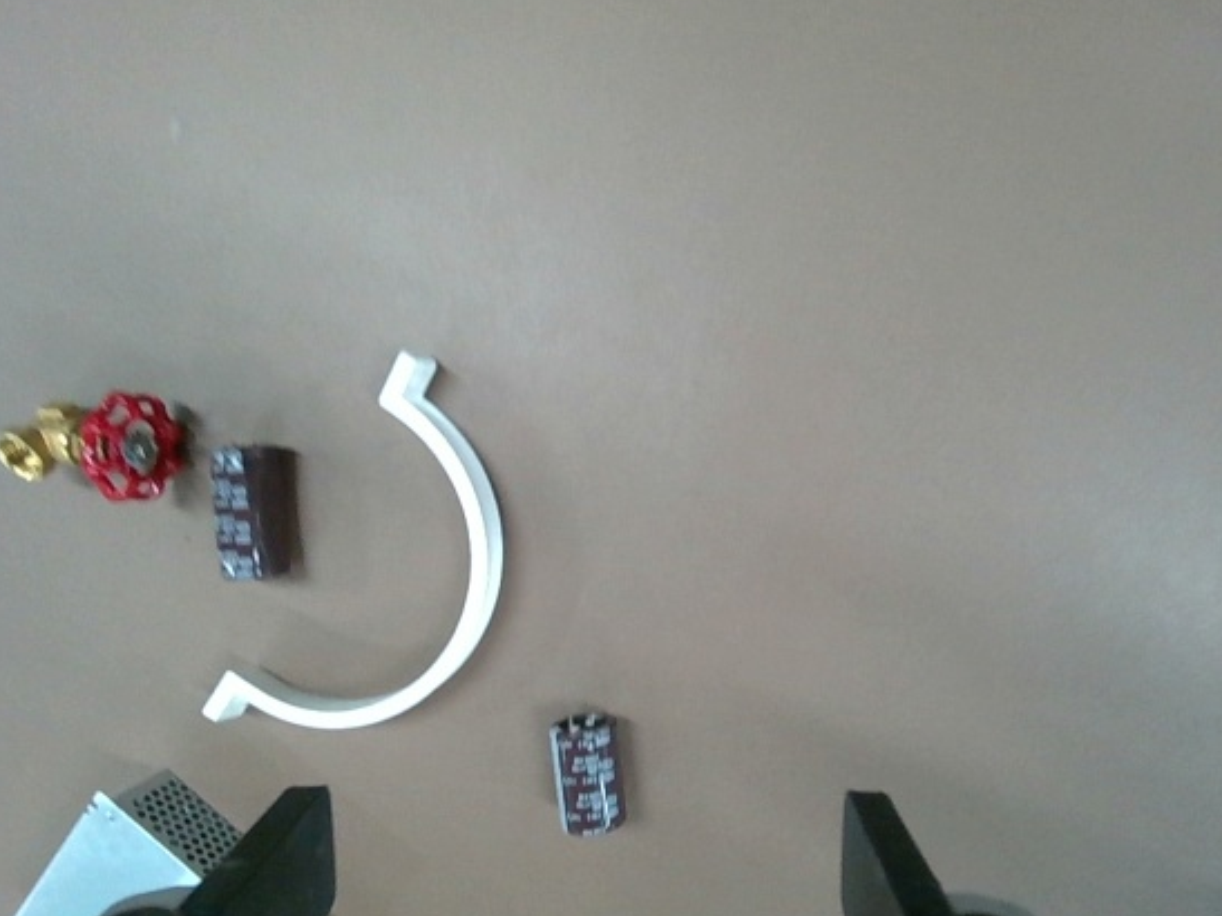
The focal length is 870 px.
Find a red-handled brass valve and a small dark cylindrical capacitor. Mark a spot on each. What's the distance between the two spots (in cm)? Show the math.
Red-handled brass valve: at (106, 445), depth ≈ 38.2 cm
Small dark cylindrical capacitor: at (590, 774), depth ≈ 38.1 cm
Gap across the image ≈ 26.0 cm
Depth gap = 38.2 - 38.1 = 0.1 cm
Total distance = √(gap across the image² + depth gap²) = √(26.0² + 0.1²) = 26.0 cm
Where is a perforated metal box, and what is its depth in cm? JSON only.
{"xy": [132, 854], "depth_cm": 40.2}
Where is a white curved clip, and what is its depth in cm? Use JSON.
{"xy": [488, 555], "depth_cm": 38.7}
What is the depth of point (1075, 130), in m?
0.353
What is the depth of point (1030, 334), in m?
0.362
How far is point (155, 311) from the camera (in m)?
0.420
